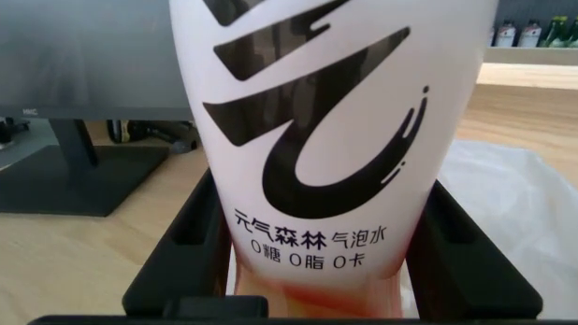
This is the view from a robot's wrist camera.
Point (385, 231) is at a depth of 7.6 cm.
The camera is separated from point (133, 82) by 38.7 cm.
Point (133, 82) and point (191, 210) sit about 35.7 cm from each other.
The range from the camera to point (113, 303) is 27.7 cm.
